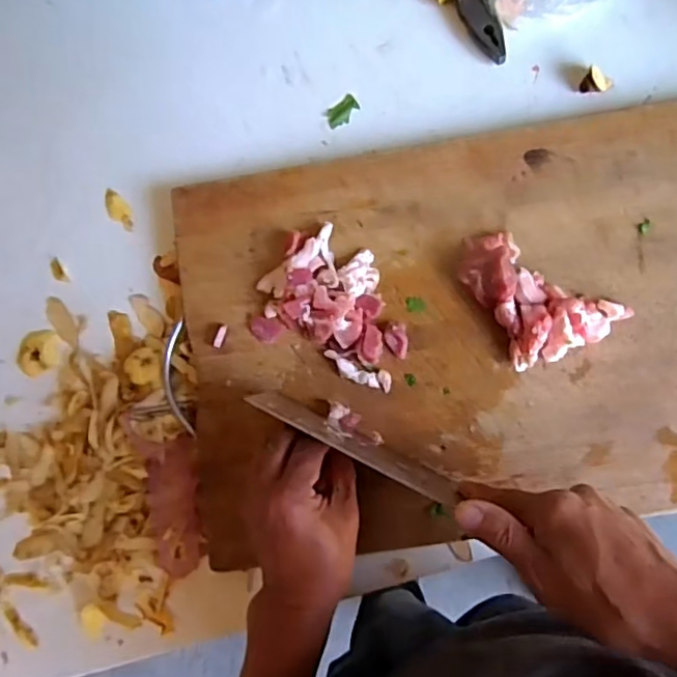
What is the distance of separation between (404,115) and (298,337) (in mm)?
226

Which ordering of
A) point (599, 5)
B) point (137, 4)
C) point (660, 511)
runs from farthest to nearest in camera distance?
1. point (137, 4)
2. point (599, 5)
3. point (660, 511)

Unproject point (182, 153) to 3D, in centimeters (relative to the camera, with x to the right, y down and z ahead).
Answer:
(-14.4, -17.3, 59.0)

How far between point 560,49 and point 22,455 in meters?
0.603

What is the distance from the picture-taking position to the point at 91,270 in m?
0.592

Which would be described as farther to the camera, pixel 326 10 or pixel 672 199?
pixel 326 10

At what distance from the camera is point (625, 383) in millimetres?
493

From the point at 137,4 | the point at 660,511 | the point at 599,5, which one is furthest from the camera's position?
the point at 137,4

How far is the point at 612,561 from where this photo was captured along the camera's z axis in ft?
1.092

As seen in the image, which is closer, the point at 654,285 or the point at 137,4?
the point at 654,285

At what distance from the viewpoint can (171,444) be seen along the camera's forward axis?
552mm

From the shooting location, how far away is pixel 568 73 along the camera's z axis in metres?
0.545

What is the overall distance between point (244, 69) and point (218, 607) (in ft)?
1.597

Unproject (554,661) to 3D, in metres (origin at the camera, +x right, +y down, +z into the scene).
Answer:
(0.133, 0.198, 0.381)

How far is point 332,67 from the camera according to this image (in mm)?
584

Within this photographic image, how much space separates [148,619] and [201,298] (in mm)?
275

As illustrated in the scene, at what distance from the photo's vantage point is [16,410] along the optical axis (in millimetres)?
581

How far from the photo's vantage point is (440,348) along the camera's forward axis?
1.694 ft

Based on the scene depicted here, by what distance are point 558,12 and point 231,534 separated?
534 mm

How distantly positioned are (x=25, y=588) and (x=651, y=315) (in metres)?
0.582

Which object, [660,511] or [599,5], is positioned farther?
[599,5]

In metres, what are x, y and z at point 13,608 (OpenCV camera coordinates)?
(-0.282, 0.235, 0.565)

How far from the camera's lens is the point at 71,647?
55.4cm
